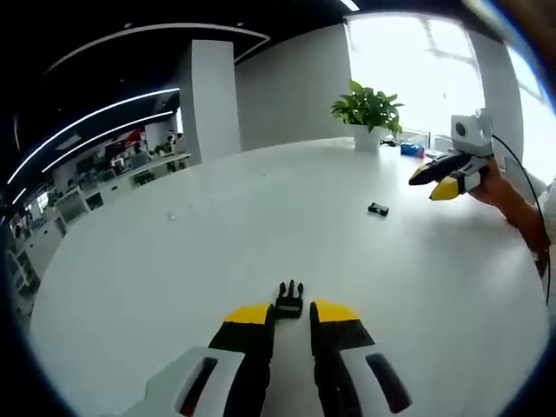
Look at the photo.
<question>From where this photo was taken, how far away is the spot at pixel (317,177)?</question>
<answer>422 millimetres</answer>
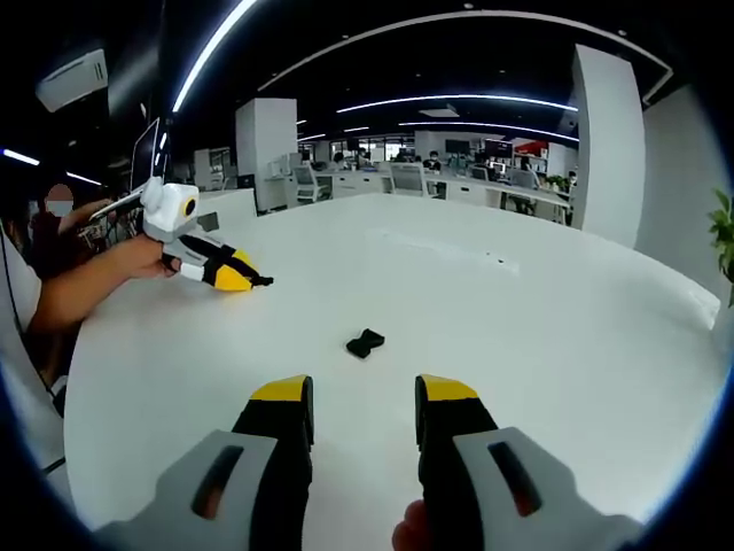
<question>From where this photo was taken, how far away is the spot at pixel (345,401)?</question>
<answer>150 millimetres</answer>
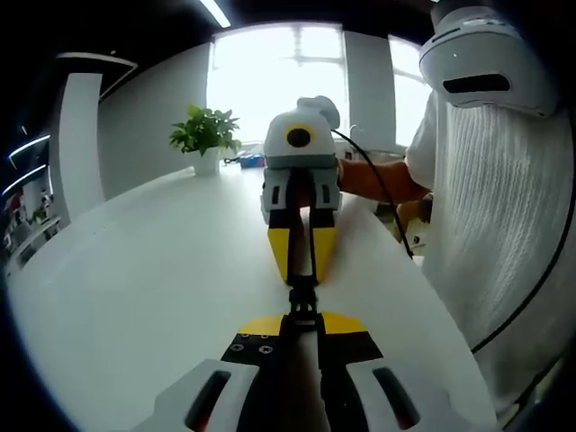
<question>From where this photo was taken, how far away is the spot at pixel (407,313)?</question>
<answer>124 millimetres</answer>
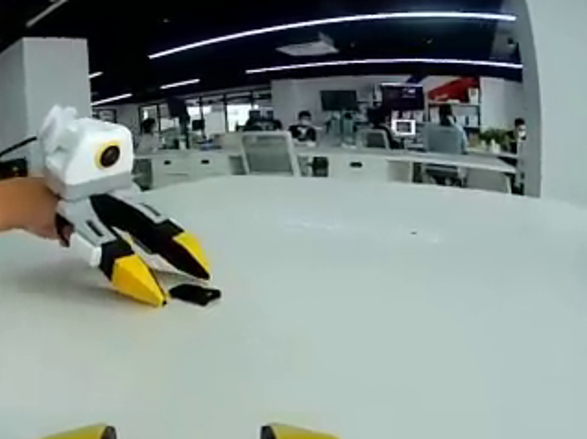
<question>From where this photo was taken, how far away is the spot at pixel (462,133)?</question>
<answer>3793 millimetres</answer>
